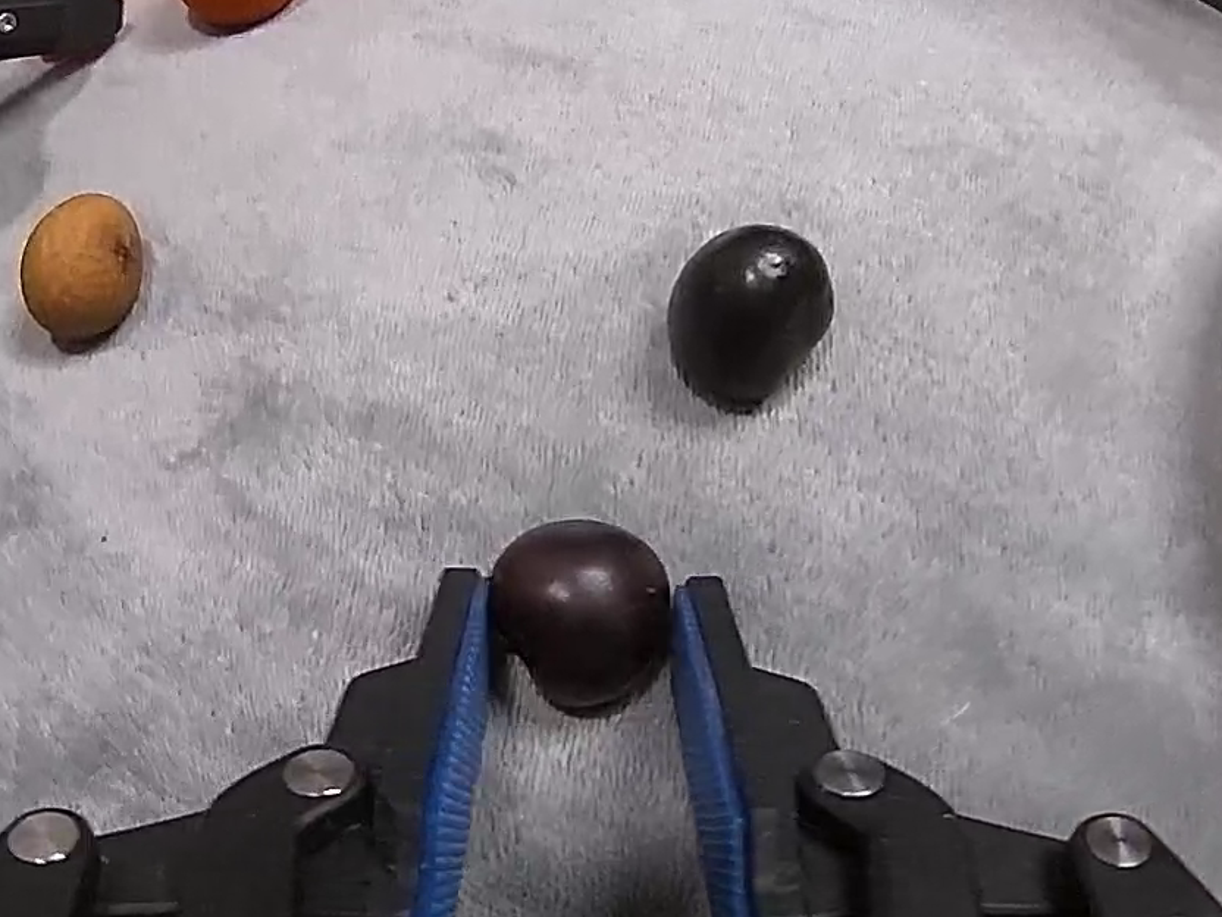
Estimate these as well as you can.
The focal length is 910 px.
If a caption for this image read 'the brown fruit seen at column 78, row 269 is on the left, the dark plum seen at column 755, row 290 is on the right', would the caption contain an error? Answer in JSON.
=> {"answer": "no"}
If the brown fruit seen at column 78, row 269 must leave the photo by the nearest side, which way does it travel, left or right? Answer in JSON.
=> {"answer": "left"}
